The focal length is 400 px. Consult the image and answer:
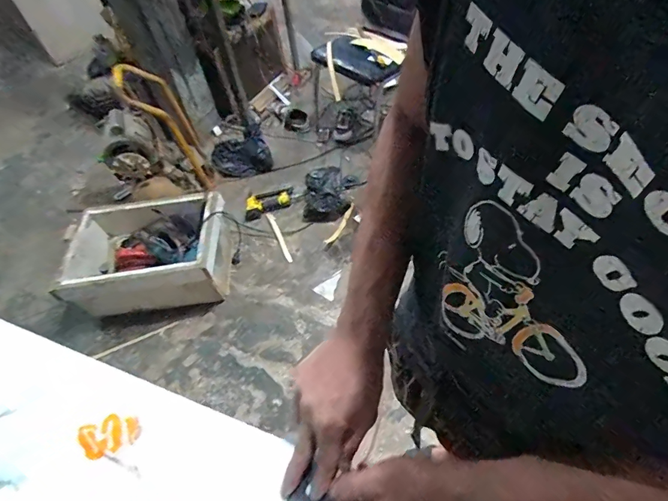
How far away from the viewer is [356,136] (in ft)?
6.887

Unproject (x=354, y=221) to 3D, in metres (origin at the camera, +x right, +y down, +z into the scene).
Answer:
(0.098, -0.129, 1.768)

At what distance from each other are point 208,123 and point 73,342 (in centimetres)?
114.6

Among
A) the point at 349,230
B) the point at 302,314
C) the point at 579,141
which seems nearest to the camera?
the point at 579,141

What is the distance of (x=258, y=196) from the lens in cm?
190.9

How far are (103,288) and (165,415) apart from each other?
1.094 m

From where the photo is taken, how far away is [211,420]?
461 millimetres

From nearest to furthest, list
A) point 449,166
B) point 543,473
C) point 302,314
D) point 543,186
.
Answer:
point 543,186, point 543,473, point 449,166, point 302,314

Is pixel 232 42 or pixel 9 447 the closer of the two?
pixel 9 447

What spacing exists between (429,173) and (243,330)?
1257 millimetres

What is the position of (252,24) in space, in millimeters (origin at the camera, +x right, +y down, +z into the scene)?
(-419, -1182, 2134)

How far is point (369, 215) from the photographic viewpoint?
1.377ft

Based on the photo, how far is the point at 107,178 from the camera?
2.127m

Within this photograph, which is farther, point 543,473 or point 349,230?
point 349,230

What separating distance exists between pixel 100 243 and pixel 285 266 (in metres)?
0.716

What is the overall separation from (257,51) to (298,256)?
4.147 ft

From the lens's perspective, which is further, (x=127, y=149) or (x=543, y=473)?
(x=127, y=149)

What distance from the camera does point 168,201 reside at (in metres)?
1.722

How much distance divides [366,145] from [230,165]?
0.709 meters

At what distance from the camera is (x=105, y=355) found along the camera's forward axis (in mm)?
1541

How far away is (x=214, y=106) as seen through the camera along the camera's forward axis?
2072 millimetres

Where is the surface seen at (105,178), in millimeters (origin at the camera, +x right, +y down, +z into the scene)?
(-1141, -361, 2121)

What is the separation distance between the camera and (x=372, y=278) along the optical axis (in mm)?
414
